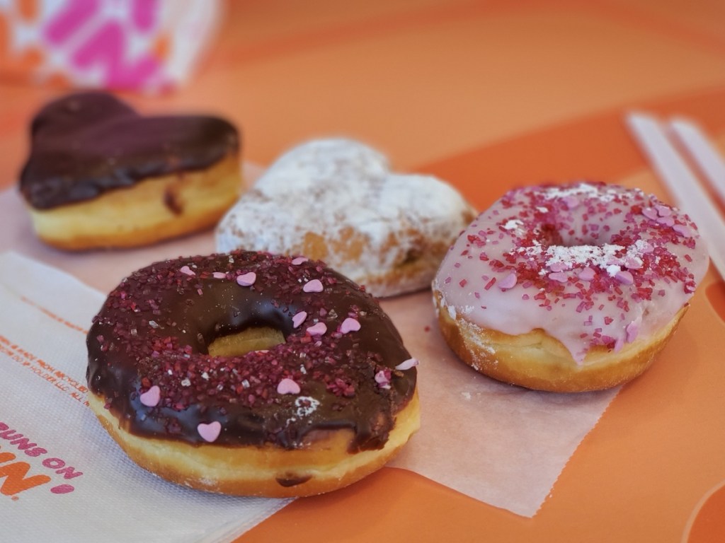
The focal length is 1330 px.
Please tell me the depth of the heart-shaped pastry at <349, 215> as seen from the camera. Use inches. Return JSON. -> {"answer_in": 18.7}
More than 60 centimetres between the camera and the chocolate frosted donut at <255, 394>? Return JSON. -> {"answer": false}
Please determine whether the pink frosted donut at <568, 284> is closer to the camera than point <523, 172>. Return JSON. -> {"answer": true}
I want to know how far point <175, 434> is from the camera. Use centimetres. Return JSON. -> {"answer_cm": 37.0}
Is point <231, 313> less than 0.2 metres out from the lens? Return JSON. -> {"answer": false}
